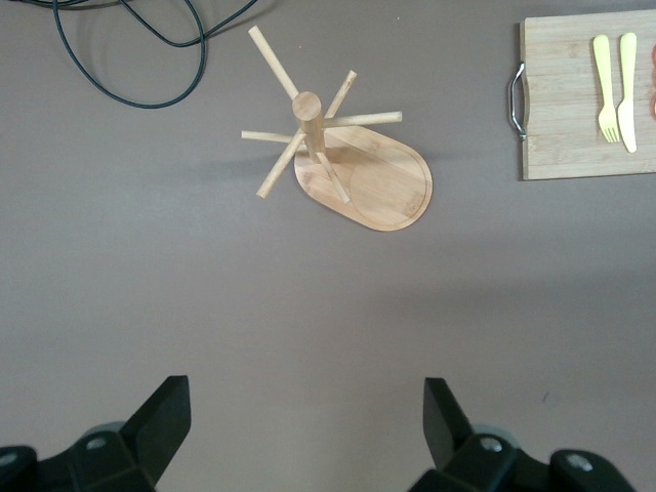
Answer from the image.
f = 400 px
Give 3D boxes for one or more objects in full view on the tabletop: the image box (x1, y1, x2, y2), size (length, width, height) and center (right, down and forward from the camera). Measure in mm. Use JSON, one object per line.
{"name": "wooden mug rack", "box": [242, 26, 433, 231], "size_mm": [248, 172, 287], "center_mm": [41, -117, 475]}

